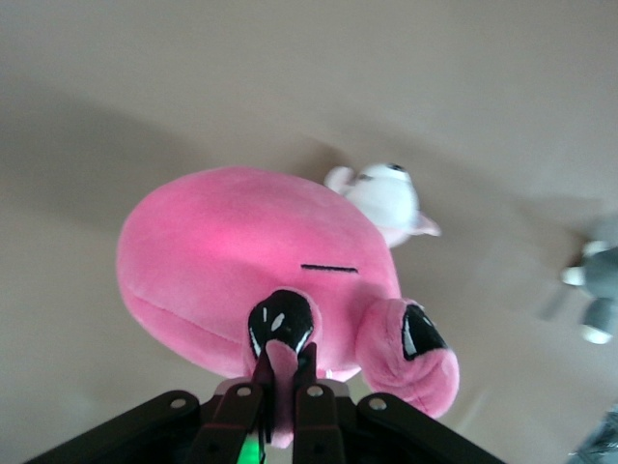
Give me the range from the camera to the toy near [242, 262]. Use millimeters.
About 180 mm from the camera.
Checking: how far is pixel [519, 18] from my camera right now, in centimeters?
57.5 cm, roughly.
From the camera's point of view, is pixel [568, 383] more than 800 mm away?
Yes.
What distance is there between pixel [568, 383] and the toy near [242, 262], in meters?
It comes to 1.173 m.
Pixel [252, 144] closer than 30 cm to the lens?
No.
